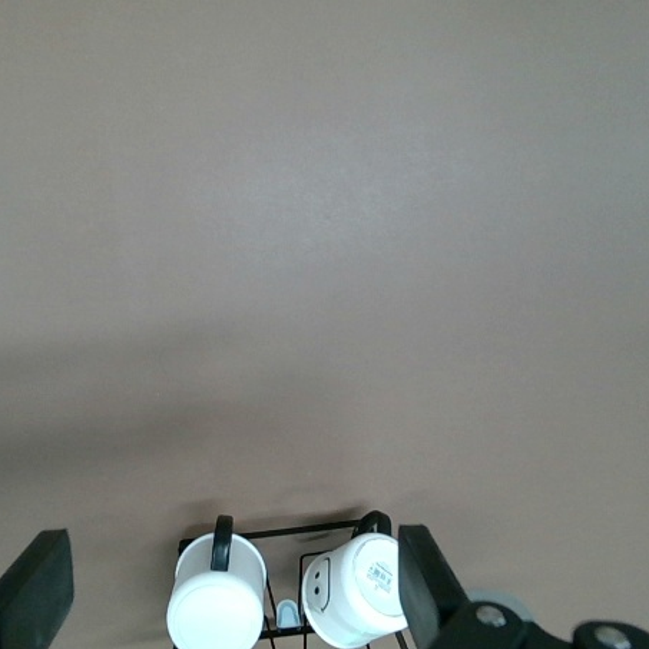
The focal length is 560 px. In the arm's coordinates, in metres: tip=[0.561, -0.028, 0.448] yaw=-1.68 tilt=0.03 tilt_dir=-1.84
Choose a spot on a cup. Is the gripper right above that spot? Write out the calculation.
Cup: pixel (219, 576)
Spot straight below the gripper: (247, 340)
Offset right in the picture ≈ -0.026 m
Offset up in the picture ≈ -0.192 m
Picture right, in the arm's axes = (cos(yaw), sin(yaw)) = (cos(-1.68), sin(-1.68)) = (-0.109, -0.994)
Picture up, in the arm's axes = (-sin(yaw), cos(yaw)) = (0.994, -0.109)
Move = offset right · picture right + offset up · picture up = -0.026 · (-0.109, -0.994) + (-0.192) · (0.994, -0.109) = (-0.188, 0.047) m
New position = tip + move = (0.561, -0.028) + (-0.188, 0.047) = (0.373, 0.019) m
Distance to move = √((-0.188)² + 0.047²) = 0.194 m
Lined up (within 0.02 m)? 0.194 ≥ 0.02, so no
